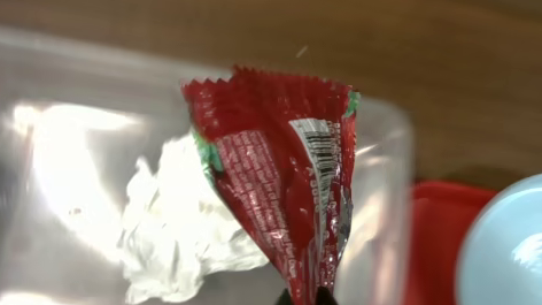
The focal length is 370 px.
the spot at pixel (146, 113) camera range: 0.313m
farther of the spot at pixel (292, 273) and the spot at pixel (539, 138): the spot at pixel (539, 138)
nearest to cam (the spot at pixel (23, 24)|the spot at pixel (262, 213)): the spot at pixel (262, 213)
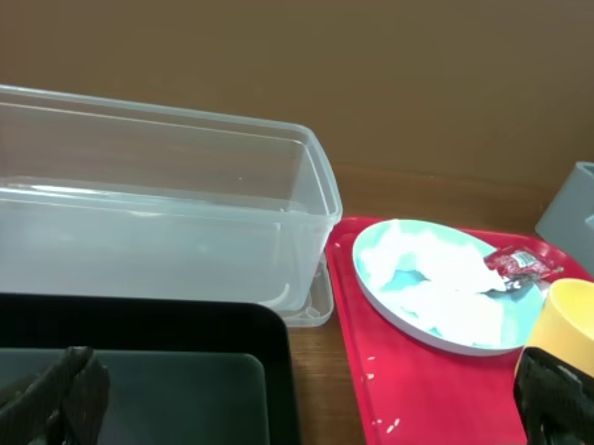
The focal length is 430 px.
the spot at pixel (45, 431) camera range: 0.078m
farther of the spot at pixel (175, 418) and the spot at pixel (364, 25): the spot at pixel (364, 25)
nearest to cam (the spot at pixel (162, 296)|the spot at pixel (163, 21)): the spot at pixel (162, 296)
